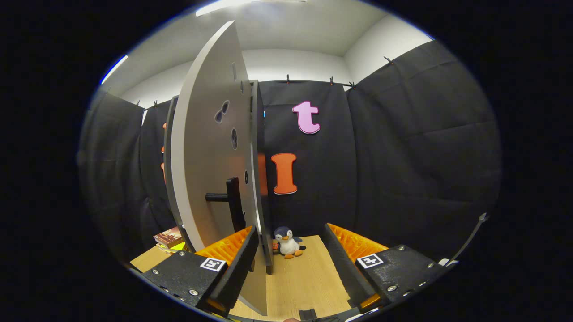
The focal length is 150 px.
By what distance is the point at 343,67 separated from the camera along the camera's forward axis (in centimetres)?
114.7

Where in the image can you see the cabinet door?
[201, 156]

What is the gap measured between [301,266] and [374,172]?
2.334 ft

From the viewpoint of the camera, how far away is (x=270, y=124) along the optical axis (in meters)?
0.840

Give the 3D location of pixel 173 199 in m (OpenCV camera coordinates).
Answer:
(-0.459, 0.145, 0.424)

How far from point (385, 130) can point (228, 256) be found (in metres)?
0.886

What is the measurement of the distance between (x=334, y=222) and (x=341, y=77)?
1.477m

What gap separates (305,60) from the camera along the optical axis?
1.131 meters

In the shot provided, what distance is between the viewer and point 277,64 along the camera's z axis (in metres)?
1.120

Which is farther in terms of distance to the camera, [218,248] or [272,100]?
[272,100]

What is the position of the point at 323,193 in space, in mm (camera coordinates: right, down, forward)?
(197, 182, 848)

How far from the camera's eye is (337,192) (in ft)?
2.794

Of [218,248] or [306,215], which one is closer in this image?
[218,248]

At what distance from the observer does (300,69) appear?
44.35 inches

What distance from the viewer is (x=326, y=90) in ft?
2.853

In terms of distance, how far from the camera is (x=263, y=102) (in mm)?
850

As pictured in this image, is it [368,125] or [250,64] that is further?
[250,64]

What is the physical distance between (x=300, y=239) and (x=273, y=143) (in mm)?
675
